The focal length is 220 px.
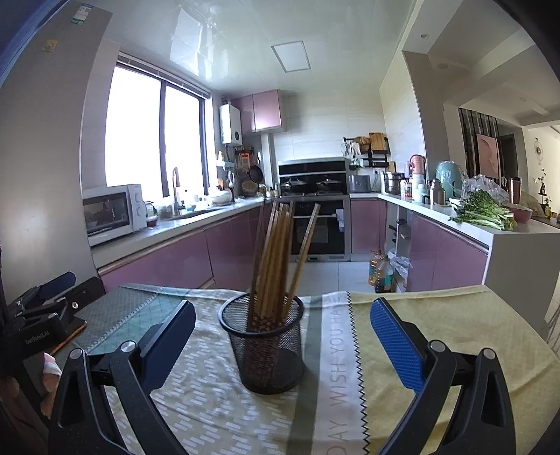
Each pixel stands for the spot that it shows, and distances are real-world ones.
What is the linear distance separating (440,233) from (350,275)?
138.8 centimetres

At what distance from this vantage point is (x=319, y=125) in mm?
2633

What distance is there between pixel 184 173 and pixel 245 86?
1.38 meters

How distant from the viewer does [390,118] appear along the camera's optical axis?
6.946ft

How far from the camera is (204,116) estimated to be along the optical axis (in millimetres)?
2183

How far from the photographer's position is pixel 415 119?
1.41 m

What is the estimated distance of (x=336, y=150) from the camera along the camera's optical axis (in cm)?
267.5

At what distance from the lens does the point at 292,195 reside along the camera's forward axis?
2.52 m

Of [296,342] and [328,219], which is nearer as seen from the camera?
[296,342]

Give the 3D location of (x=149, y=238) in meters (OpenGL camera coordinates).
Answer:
(-0.555, 0.015, -0.792)

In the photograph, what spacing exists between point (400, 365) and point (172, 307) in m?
0.44

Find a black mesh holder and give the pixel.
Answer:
(266, 345)

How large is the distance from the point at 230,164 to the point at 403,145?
6.720 feet

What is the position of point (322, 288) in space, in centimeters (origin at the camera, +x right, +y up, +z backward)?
(39.1, -43.1, -195.0)

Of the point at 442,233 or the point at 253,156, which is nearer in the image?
the point at 442,233

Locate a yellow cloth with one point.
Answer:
[455, 326]

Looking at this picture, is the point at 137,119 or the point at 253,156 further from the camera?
the point at 253,156

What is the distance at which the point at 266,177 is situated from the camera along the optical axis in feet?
9.69

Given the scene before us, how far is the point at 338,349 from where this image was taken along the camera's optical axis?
0.26 metres
